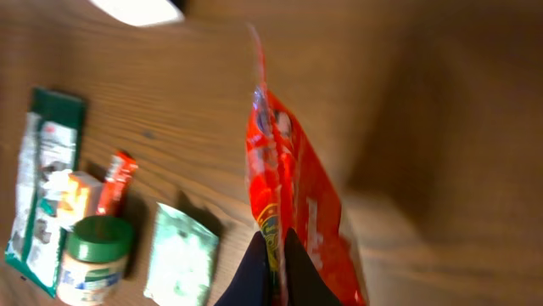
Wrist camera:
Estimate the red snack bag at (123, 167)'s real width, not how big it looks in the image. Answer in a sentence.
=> To fit around the red snack bag at (123, 167), the fingers should spread 30 millimetres.
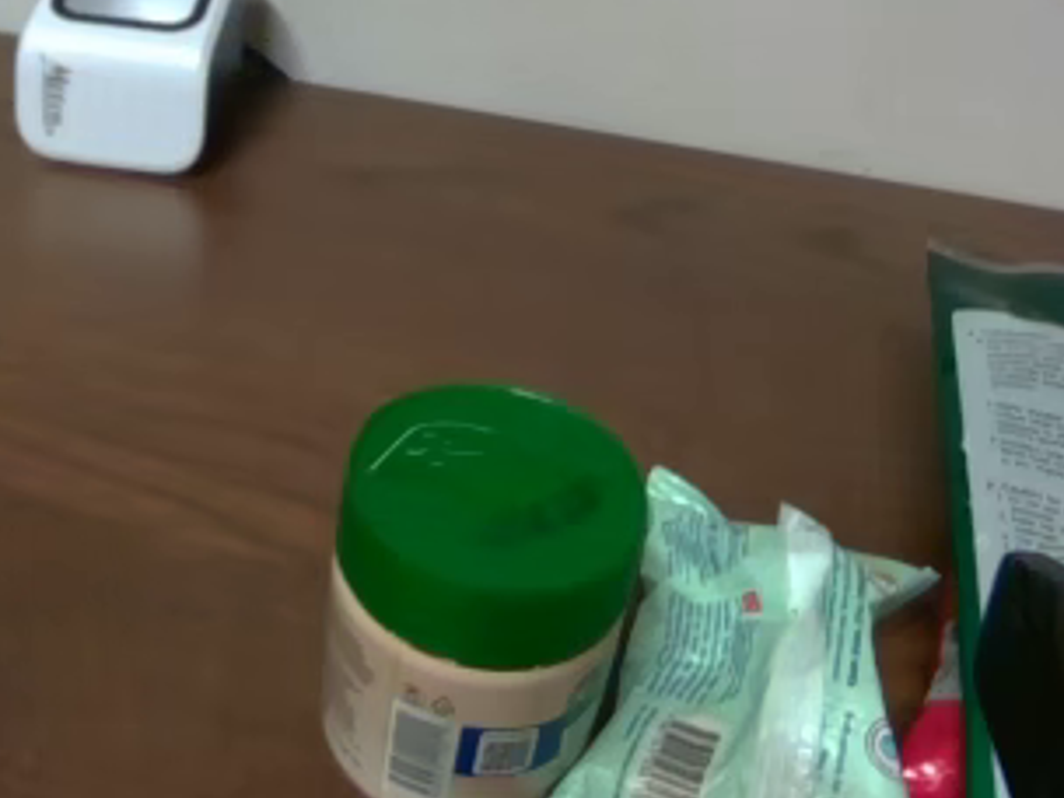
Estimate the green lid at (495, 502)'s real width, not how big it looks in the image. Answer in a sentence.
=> To fit around the green lid at (495, 502), the fingers should spread 60 millimetres.
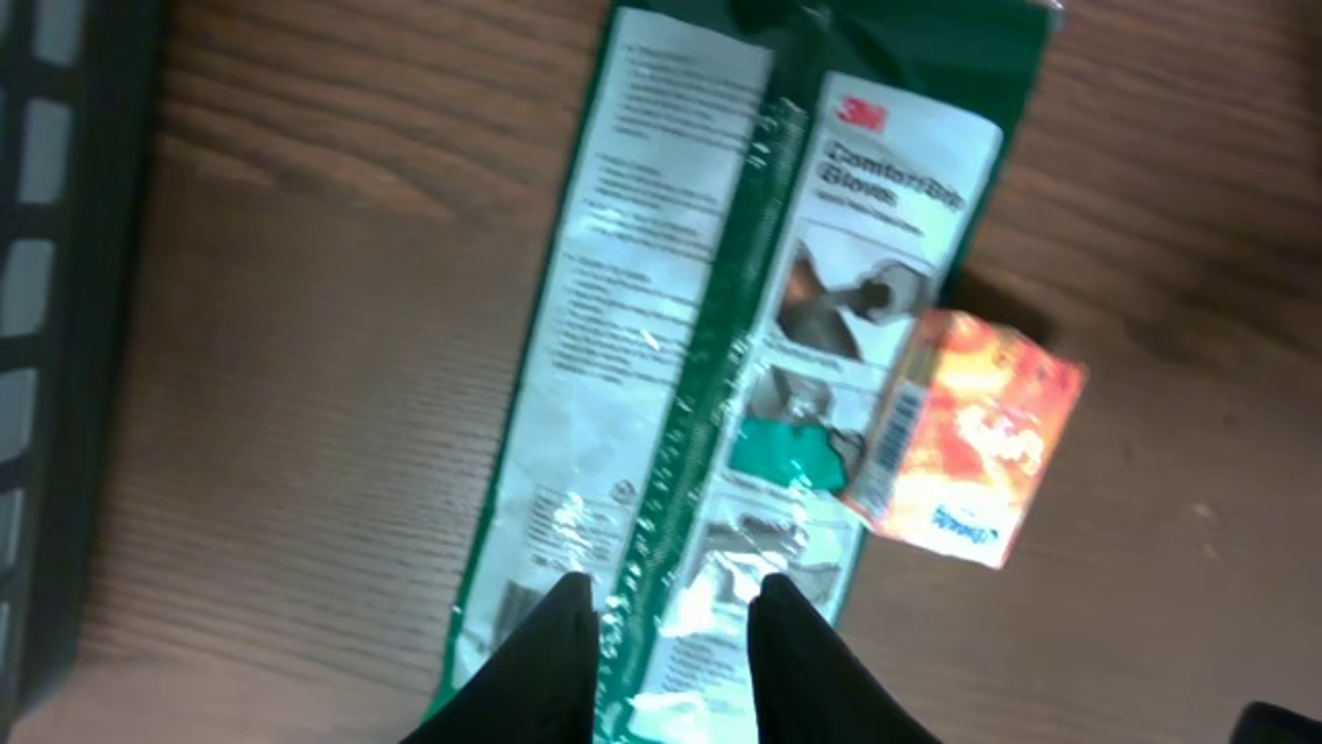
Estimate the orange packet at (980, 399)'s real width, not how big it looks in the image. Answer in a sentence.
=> To fit around the orange packet at (980, 399), the fingers should spread 57 millimetres.
